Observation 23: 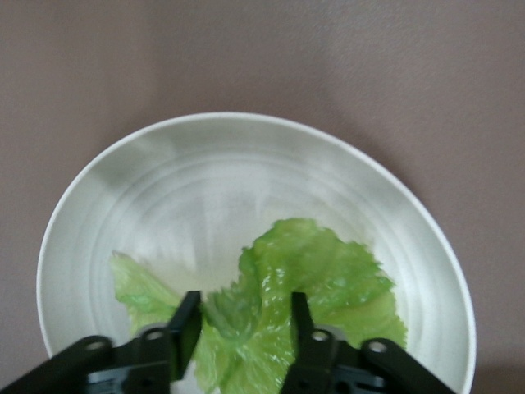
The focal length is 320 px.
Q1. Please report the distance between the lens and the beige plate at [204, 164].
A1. I'd estimate 16.0 cm.

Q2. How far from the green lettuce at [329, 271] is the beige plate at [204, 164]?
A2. roughly 8.2 cm

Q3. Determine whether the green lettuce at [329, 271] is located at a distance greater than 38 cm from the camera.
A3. no

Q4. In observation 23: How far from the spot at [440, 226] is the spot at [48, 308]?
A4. Just about 21.8 cm.

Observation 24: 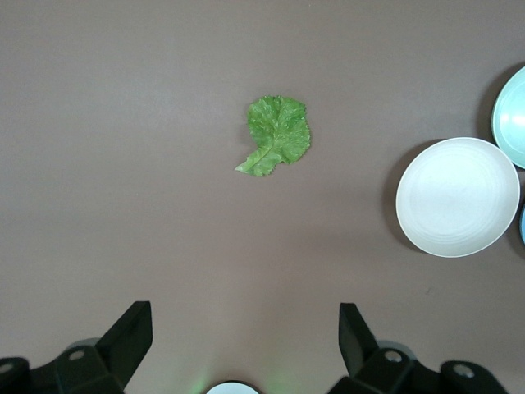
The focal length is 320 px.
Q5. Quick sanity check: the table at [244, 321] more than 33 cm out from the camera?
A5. yes

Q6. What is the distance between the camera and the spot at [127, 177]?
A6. Maybe 61.9 cm.

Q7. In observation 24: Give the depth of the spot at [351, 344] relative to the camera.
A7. About 12.6 cm from the camera.

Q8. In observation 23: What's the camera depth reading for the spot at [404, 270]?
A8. It's about 15.2 cm away.

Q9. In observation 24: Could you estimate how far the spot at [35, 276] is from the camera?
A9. Estimated at 66.3 cm.

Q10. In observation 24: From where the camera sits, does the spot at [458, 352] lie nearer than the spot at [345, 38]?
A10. no

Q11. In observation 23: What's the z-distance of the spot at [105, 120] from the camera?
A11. Approximately 17.9 cm.

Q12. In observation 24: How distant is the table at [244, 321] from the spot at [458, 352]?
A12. Looks like 45.9 cm.

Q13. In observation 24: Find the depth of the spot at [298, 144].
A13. The camera is 59.1 cm from the spot at [298, 144].

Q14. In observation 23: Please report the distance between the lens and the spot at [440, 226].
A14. Depth: 15.9 cm.

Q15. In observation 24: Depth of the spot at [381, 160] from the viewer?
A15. It's 60.0 cm away.

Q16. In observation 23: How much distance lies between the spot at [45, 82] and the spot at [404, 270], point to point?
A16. roughly 22.0 cm

